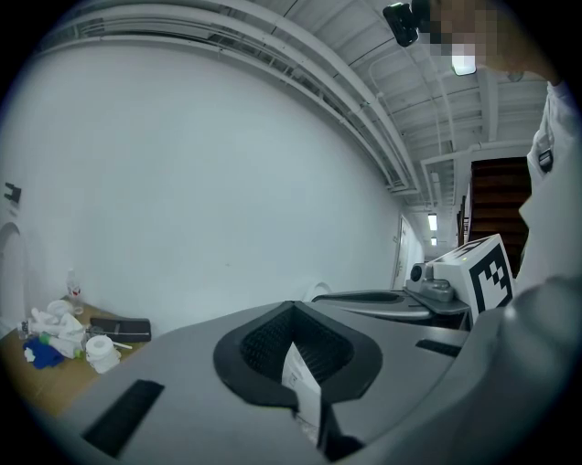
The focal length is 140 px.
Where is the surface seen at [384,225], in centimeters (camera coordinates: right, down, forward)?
(143.0, -11.2, 186.9)

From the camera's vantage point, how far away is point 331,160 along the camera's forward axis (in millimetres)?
1189

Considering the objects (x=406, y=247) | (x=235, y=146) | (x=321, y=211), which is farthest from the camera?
(x=406, y=247)

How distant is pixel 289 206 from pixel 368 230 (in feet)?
3.737

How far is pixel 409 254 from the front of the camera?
112.45 inches

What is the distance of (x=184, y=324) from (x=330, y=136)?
1884 millimetres

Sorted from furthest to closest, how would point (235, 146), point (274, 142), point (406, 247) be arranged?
point (406, 247)
point (274, 142)
point (235, 146)

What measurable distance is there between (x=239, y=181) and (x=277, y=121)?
0.594 meters

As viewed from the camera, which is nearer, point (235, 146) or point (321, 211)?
point (235, 146)

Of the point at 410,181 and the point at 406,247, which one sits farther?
the point at 406,247

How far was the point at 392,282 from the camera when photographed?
215.4cm

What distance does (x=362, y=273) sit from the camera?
58.50 inches

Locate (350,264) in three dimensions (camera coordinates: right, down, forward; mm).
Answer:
(602, 328, 1327)

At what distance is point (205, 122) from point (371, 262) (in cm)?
209.6

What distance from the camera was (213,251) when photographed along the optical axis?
67.1 centimetres

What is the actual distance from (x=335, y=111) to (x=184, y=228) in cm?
150.9

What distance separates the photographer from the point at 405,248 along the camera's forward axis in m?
2.617

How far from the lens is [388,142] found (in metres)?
1.207

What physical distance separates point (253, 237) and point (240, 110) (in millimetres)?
851

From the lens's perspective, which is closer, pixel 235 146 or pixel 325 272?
pixel 235 146

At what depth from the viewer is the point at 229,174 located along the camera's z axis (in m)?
0.710

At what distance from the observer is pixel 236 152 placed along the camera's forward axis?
0.725m

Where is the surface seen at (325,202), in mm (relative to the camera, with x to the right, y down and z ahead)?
(288, -254, 1126)
